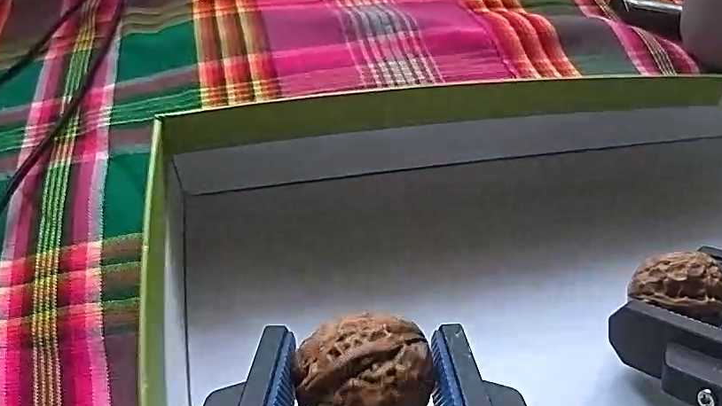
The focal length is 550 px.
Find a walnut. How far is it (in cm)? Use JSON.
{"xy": [364, 378], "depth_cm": 10.3}
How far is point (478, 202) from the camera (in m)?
0.171
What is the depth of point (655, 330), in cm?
12.0
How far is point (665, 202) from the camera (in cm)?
17.5
